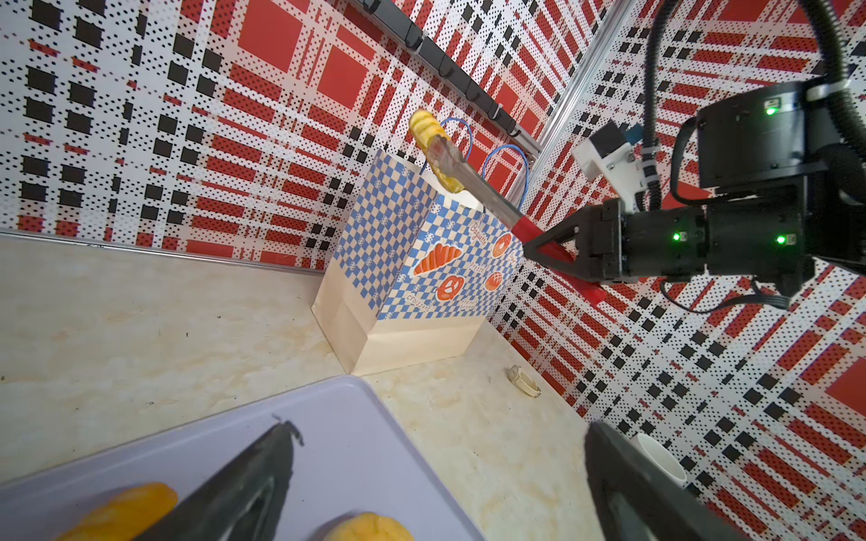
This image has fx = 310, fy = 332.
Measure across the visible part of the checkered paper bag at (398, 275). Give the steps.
Physical size ≈ 29.9 cm
Edges: (337, 248), (486, 315)
Apparent size = √((486 − 337)² + (315 − 248)²) = 163 px
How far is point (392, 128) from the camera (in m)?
0.616
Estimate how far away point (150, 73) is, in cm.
39.5
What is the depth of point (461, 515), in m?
0.336
